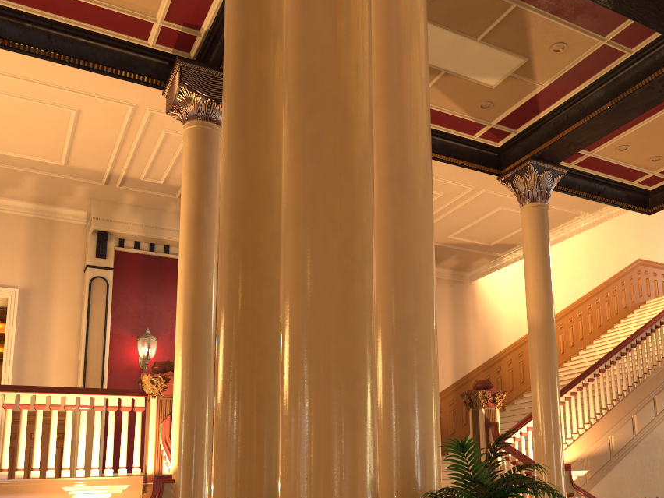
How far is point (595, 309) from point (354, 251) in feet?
48.5

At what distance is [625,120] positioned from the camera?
7.72 metres

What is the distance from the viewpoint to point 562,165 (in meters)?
8.76

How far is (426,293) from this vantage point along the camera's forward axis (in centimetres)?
353

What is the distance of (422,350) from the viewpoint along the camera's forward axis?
11.2 ft

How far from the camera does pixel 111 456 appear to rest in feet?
22.5

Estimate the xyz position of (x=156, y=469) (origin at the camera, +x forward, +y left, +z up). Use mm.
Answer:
(6914, 1771, -2251)

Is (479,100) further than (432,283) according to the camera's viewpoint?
Yes

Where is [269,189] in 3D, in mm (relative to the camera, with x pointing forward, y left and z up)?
(3321, 290, 268)

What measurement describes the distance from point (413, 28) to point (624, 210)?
7999 mm

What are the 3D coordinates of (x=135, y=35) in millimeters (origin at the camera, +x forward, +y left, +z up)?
(7115, 1857, 1973)

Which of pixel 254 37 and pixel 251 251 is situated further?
pixel 254 37

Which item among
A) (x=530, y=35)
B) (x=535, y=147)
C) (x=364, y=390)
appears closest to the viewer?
(x=364, y=390)

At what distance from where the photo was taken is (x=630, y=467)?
9.84m

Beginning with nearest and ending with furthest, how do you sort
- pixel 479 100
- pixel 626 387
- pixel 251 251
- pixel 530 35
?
pixel 251 251, pixel 530 35, pixel 479 100, pixel 626 387

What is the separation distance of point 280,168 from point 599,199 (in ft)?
25.2

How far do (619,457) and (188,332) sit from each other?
23.6 ft

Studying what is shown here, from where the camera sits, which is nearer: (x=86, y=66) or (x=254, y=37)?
(x=254, y=37)

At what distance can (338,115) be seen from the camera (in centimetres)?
259

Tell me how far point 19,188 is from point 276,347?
875 centimetres

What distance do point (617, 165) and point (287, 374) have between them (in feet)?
27.5

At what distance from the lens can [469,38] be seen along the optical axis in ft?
22.8

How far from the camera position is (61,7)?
678 cm
